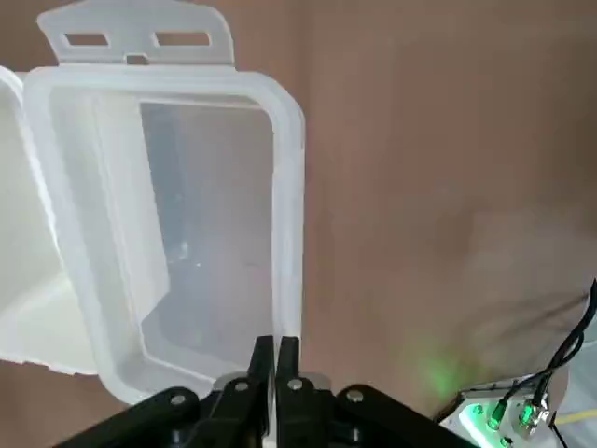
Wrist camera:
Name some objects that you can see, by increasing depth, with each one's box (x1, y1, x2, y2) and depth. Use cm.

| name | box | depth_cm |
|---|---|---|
| white plastic container | [24, 0, 304, 403] | 16.8 |
| white plastic container | [0, 67, 95, 374] | 28.4 |

